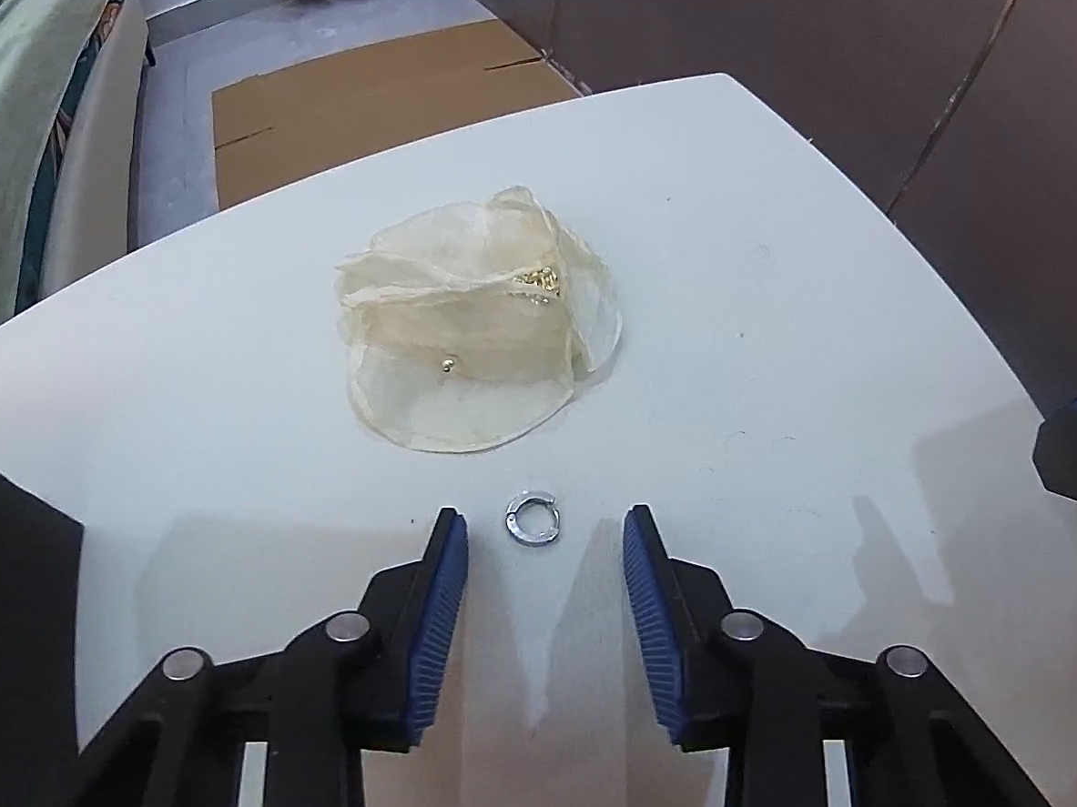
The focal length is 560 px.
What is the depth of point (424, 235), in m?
0.148
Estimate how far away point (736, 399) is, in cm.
15.3
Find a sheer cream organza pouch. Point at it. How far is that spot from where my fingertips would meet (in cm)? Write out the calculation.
Where the fingertips would meet: pixel (539, 528), depth ~ 13.1 cm
Sheer cream organza pouch: pixel (477, 314), depth ~ 13.3 cm
Ahead = object depth - fingertip depth = 13.3 - 13.1 = 0.2 cm
Right of the fingertips ~ -1.5 cm
Down from the fingertips ~ -5.1 cm
Total distance = sqrt(ahead**2 + right**2 + down**2) = sqrt(0.2**2 + (-1.5)**2 + (-5.1)**2) = 5.3 cm
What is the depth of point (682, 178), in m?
0.195
